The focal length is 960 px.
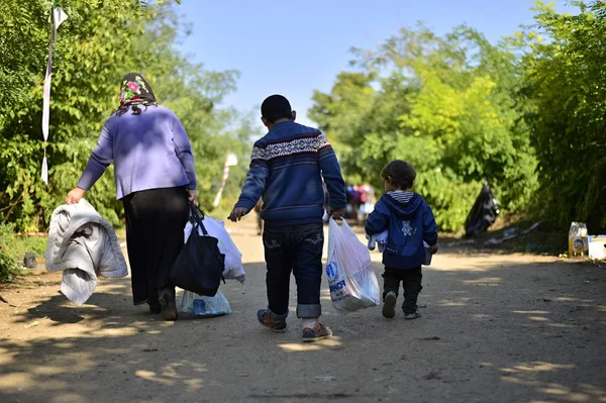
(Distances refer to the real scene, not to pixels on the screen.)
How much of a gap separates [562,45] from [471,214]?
558 cm

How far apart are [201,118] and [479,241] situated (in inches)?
492

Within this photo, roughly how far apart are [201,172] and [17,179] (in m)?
14.7

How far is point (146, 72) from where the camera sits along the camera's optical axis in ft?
63.7

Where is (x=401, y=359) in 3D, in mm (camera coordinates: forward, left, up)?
(6145, -633, -1013)

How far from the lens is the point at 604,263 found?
40.9 feet

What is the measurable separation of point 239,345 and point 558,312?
2.86m

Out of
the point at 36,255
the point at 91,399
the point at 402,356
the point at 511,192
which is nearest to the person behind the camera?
the point at 91,399

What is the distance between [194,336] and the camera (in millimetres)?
7238

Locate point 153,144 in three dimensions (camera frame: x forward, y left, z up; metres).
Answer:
(8.01, 1.26, 0.47)

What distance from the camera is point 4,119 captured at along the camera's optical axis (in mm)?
11109

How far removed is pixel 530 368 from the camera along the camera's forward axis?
5.71m

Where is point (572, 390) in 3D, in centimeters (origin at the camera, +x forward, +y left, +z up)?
(510, -144, -101)

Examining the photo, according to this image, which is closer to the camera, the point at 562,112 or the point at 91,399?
the point at 91,399

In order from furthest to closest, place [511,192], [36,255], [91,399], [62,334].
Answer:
[511,192]
[36,255]
[62,334]
[91,399]

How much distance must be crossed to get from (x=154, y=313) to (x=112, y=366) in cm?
237

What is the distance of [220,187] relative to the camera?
35.2 meters

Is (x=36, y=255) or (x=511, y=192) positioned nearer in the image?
(x=36, y=255)

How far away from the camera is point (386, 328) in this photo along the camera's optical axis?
24.4 feet

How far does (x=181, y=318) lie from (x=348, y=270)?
1.70 m

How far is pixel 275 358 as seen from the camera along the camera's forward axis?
20.8 feet

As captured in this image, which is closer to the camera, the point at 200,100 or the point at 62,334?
the point at 62,334

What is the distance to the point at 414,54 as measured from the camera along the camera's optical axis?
3231 cm
